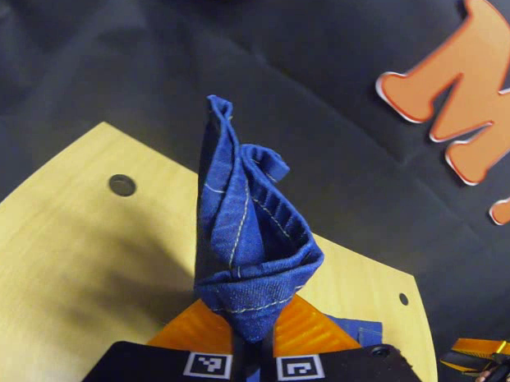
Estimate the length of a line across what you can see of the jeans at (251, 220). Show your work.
Real size: about 4.2 cm
Edges: (197, 218), (305, 222)
Size in the image = sqrt((305 - 197)^2 + (222 - 218)^2) = 108 px
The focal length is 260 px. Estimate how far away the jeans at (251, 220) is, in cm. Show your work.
Depth = focal length * real size / size in the image = 260 * 4.2 / 108 = 10.1 cm
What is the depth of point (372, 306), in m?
0.55
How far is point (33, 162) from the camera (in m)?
0.50
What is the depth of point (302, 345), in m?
0.08
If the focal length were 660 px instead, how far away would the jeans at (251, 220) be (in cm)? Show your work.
Depth = focal length * real size / size in the image = 660 * 4.2 / 108 = 25.7 cm
